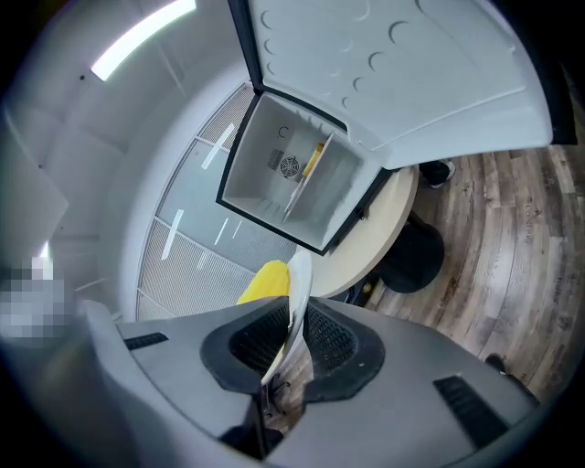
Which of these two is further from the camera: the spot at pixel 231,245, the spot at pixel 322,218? the spot at pixel 231,245
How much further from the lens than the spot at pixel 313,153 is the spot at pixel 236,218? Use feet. approximately 3.0ft
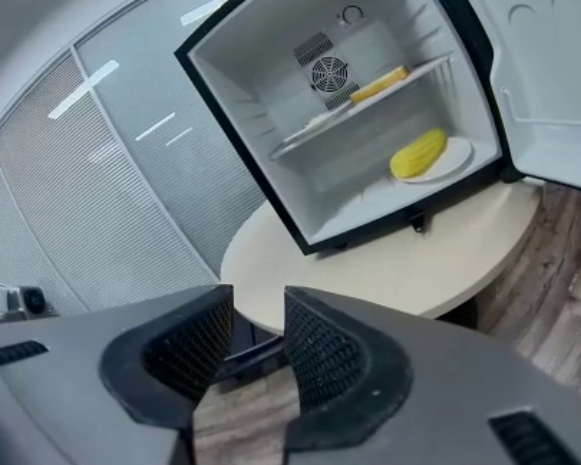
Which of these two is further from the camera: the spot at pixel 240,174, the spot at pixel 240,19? the spot at pixel 240,174
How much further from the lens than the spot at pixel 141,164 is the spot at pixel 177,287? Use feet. approximately 1.1ft
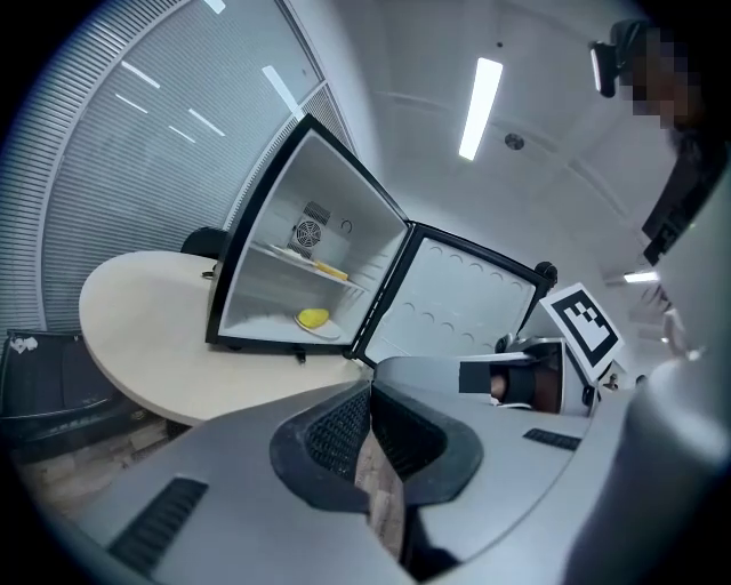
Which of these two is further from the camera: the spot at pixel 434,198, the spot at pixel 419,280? the spot at pixel 434,198
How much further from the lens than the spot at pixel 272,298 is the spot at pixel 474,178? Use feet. approximately 6.5ft
